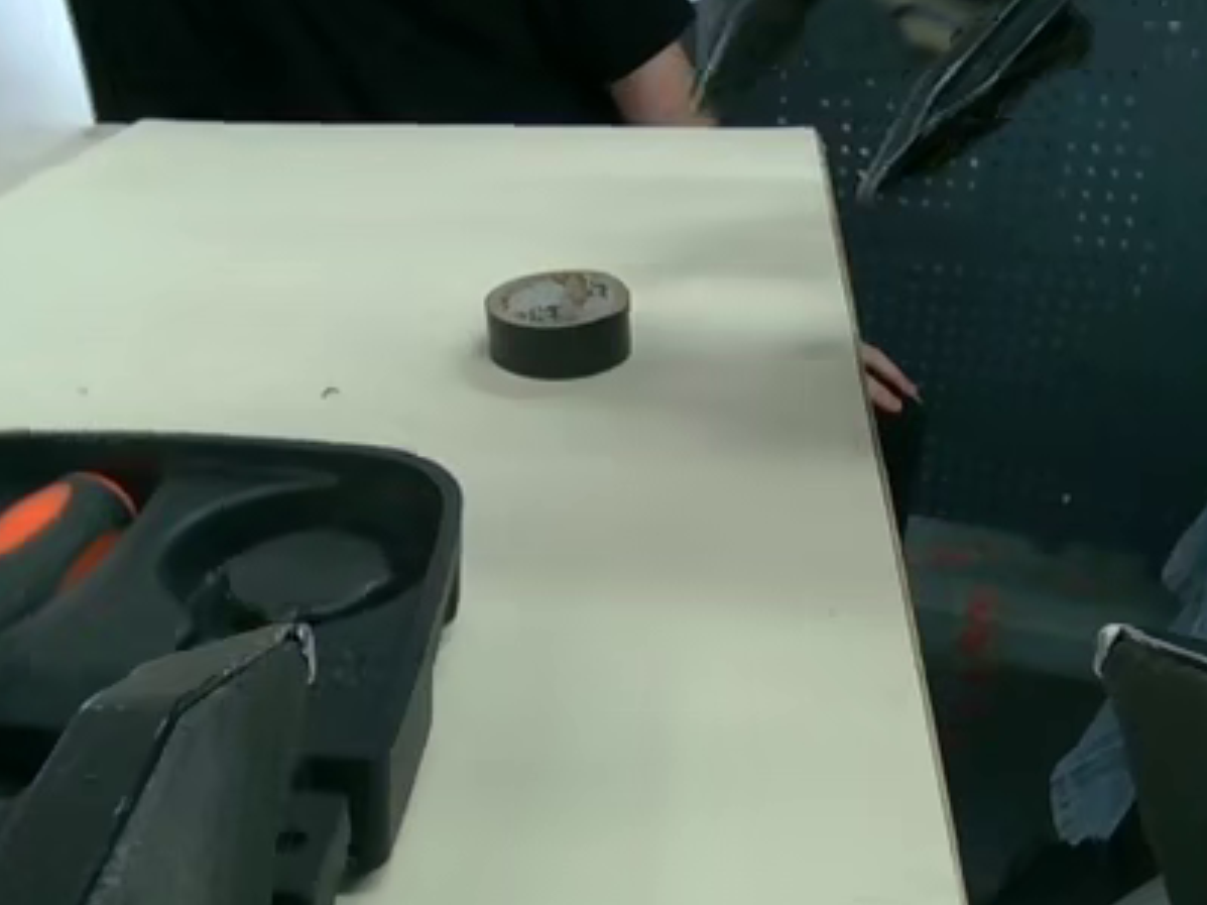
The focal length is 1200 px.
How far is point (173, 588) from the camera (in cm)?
22.6
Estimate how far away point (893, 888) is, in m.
0.188
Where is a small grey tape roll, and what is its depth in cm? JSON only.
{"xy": [561, 328], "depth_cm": 34.9}
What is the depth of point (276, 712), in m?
0.097
